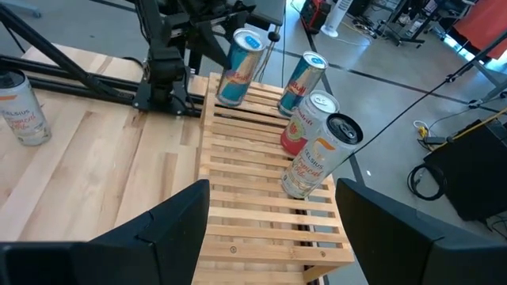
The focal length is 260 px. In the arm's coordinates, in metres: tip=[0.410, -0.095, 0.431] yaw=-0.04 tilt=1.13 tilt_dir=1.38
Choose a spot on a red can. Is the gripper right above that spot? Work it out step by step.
Red can: at (319, 105)
Going straight down, the gripper lands: below the picture
Error right in the picture ≈ 0.149 m
Error up in the picture ≈ 0.270 m
Picture right, in the arm's axes = (cos(yaw), sin(yaw)) = (cos(-0.04), sin(-0.04)) = (0.999, -0.040)
Picture up, in the arm's axes = (-sin(yaw), cos(yaw)) = (0.040, 0.999)
Move = error right × picture right + error up × picture up = 0.149 × (0.999, -0.040) + 0.270 × (0.040, 0.999) = (0.160, 0.264) m
New position = tip + move = (0.410, -0.095) + (0.160, 0.264) = (0.570, 0.169) m
Length of the move = √(0.160² + 0.264²) = 0.309 m
Lined up (within 0.02 m)? 0.309 ≥ 0.02, so no
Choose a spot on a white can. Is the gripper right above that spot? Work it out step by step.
White can: at (328, 150)
Going straight down, the gripper lands: below the picture
Error right in the picture ≈ 0.137 m
Error up in the picture ≈ 0.166 m
Picture right, in the arm's axes = (cos(yaw), sin(yaw)) = (cos(-0.04), sin(-0.04)) = (0.999, -0.040)
Picture up, in the arm's axes = (-sin(yaw), cos(yaw)) = (0.040, 0.999)
Move = error right × picture right + error up × picture up = 0.137 × (0.999, -0.040) + 0.166 × (0.040, 0.999) = (0.144, 0.160) m
New position = tip + move = (0.410, -0.095) + (0.144, 0.160) = (0.554, 0.065) m
Length of the move = √(0.144² + 0.160²) = 0.215 m
Lined up (within 0.02 m)? 0.215 ≥ 0.02, so no
